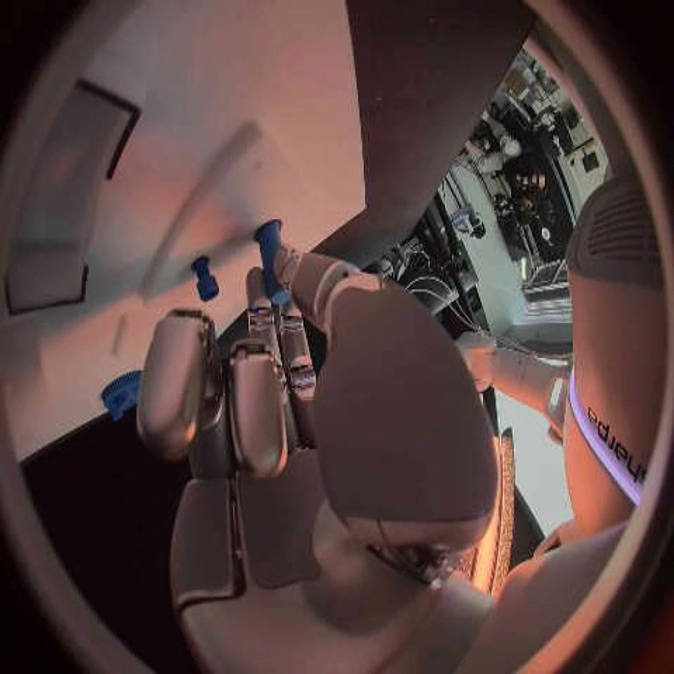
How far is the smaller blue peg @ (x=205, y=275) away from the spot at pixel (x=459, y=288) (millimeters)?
655 mm
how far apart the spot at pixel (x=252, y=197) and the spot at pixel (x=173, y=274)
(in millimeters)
62 mm
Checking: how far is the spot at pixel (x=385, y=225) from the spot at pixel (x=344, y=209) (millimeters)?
174 mm
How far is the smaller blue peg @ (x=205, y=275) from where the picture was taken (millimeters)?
99 mm
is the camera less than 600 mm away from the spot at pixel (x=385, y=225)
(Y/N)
Y
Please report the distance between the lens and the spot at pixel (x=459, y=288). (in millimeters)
526 mm
